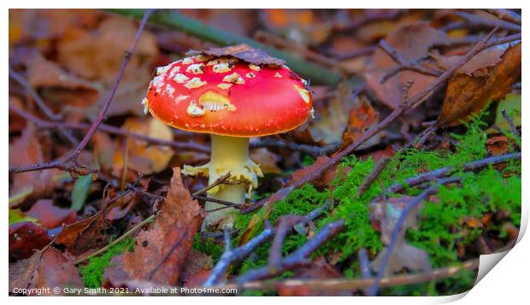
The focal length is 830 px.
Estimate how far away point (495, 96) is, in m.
0.535
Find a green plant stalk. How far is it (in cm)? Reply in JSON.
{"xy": [235, 39], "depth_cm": 73.6}
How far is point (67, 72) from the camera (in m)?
0.848
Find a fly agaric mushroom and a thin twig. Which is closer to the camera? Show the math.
Fly agaric mushroom: pixel (229, 113), depth ≈ 45.2 cm
Thin twig: pixel (356, 281), depth ≈ 39.2 cm
Depths: 39.2 < 45.2
Closer to the camera: thin twig
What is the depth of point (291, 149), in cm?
60.7
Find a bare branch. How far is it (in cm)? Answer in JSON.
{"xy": [100, 117], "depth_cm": 52.3}
